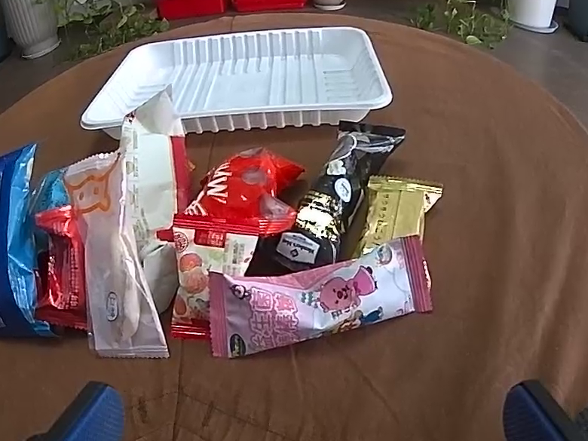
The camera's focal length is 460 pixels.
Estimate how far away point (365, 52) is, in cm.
41.7
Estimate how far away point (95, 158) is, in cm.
21.1
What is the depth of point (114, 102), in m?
0.387
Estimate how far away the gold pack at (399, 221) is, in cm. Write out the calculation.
True size: about 3.6 cm
Edge pixels: (365, 213), (423, 227)
Size in the image = sqrt((423 - 365)^2 + (227 - 213)^2) = 60 px
Distance from the camera = focal length * true size / size in the image = 460 * 3.6 / 60 = 27.6 cm
